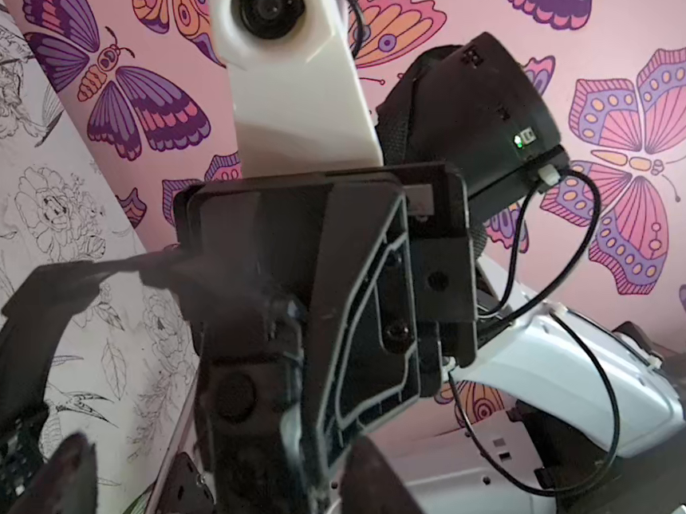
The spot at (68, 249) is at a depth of 55 cm.
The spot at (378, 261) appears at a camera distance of 15 cm.
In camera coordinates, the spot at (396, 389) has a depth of 17 cm.
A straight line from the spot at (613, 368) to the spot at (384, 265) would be 29 cm long.
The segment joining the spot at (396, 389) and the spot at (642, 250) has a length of 69 cm.
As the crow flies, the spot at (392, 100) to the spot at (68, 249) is 43 cm.
